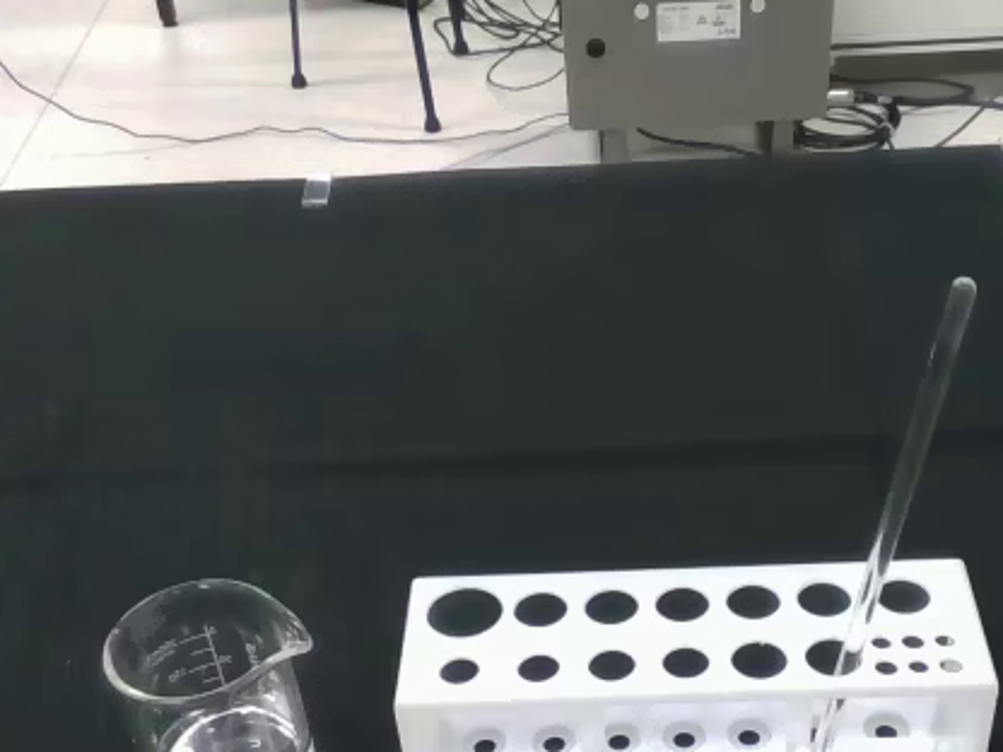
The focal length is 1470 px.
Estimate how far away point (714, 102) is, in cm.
249.4
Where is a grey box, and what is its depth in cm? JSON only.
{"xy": [695, 30], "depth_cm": 240.6}
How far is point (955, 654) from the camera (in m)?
0.567
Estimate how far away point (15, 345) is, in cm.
90.7
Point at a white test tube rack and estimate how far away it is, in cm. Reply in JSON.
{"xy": [695, 731], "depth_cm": 56.5}
